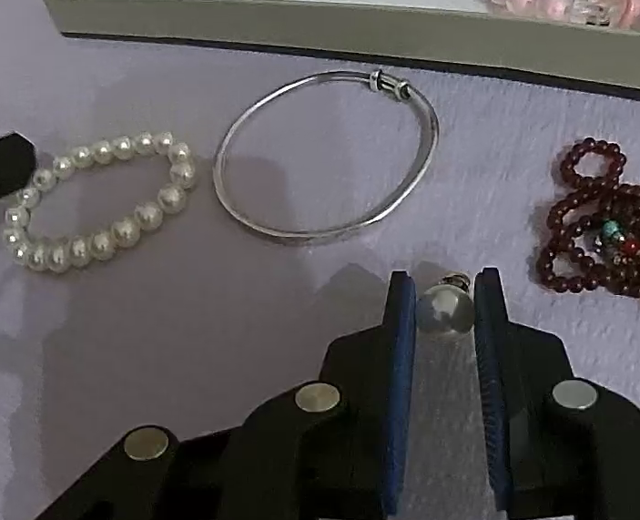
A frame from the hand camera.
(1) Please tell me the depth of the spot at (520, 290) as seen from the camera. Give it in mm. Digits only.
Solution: 136
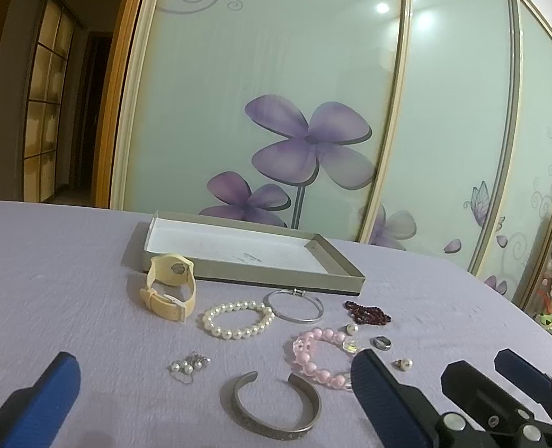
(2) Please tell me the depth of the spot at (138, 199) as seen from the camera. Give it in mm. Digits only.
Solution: 881
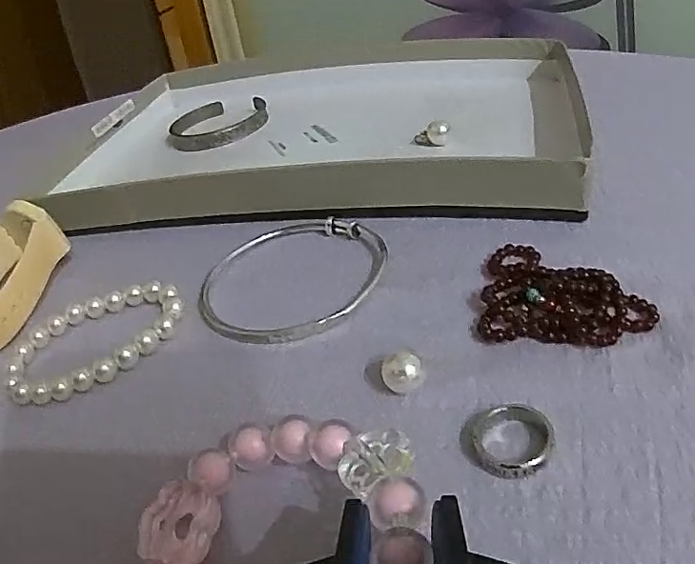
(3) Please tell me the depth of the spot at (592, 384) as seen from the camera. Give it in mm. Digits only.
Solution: 160
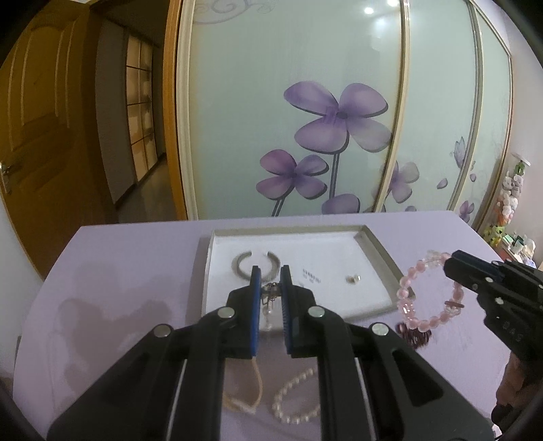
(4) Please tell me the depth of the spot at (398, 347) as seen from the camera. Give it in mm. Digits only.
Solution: 53
